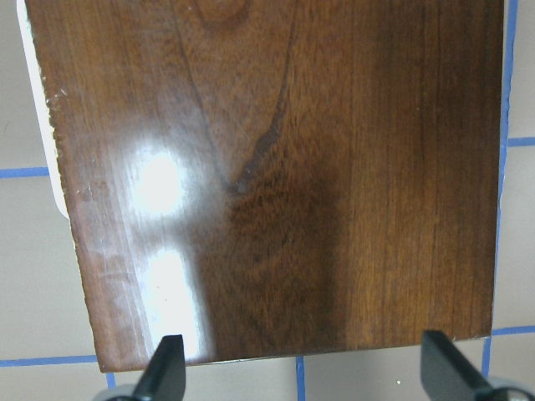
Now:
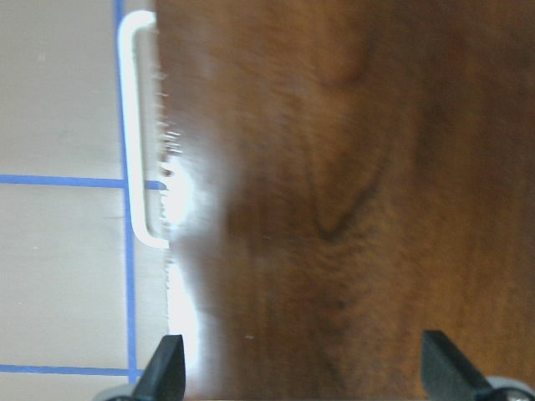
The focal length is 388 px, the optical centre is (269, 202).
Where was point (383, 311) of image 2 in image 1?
[302, 260]
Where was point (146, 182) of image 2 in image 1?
hidden
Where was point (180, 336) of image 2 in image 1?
on the gripper
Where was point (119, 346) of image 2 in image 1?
[90, 333]
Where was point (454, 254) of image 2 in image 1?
[368, 194]
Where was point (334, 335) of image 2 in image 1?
[255, 290]
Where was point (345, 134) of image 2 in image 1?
[235, 76]
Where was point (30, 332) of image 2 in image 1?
[3, 327]
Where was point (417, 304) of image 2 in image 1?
[337, 250]
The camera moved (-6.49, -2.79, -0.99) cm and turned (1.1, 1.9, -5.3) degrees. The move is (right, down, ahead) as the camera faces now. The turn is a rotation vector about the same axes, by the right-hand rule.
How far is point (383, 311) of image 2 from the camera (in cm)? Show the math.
In image 1: (302, 260)
Lens distortion: small
Corrected for the turn = (302, 260) rotated by (-1.1, -1.9, 5.3) degrees = (283, 270)
Parallax in x = 283 − 383 = -100 px
Pixels from centre = 283 − 269 = 14 px
Depth = (focal length × move right − pixels from centre × move ahead) ÷ parallax = (388 × (-6.49) − 14 × (-0.99)) ÷ (-100) = (-2518.12 − (-13.86)) ÷ (-100) = -2504.26 ÷ (-100) = 25.0 cm
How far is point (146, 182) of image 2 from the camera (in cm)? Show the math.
In image 1: hidden, so can't triangulate
Estimated depth ≈ 44.6 cm
